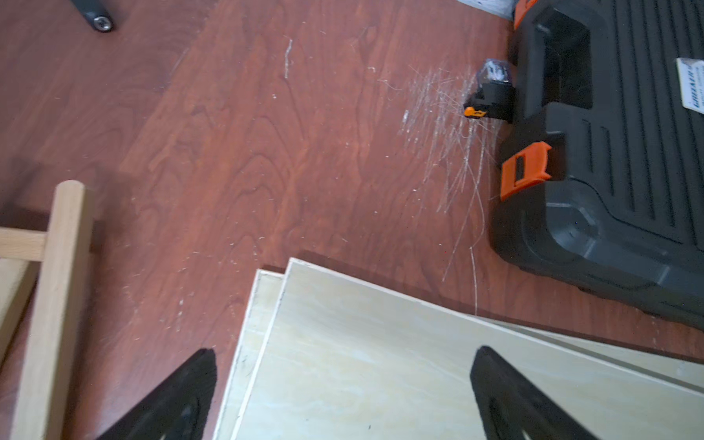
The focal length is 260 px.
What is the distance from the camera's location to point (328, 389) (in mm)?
206

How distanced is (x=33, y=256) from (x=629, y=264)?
0.427m

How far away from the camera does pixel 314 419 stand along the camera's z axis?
0.654 ft

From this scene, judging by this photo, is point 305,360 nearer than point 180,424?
No

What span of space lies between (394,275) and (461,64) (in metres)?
0.260

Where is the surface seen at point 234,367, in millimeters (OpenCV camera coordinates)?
(-89, 103, 200)

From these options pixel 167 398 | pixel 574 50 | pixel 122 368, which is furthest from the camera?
pixel 574 50

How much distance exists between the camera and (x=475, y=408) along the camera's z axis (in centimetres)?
22.1

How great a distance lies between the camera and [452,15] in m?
0.350

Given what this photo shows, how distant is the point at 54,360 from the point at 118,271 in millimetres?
61

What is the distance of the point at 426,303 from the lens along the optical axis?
237 millimetres

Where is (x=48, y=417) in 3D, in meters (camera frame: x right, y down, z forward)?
(-0.189, 0.115, 0.162)

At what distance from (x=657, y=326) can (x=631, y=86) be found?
0.726ft

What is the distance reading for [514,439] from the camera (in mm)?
82

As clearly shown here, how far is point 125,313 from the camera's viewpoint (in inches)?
7.85

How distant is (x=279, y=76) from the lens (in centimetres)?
28.0

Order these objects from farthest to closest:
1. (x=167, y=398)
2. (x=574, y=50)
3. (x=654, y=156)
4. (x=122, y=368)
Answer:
(x=574, y=50) → (x=654, y=156) → (x=122, y=368) → (x=167, y=398)

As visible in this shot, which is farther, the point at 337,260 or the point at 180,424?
the point at 337,260

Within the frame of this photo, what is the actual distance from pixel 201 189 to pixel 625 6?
47.9cm

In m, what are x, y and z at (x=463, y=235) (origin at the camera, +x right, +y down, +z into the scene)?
(0.109, 0.014, 0.262)

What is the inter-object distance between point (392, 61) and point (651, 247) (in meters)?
0.284

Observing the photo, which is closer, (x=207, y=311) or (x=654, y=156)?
(x=207, y=311)

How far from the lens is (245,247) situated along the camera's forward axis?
227 millimetres
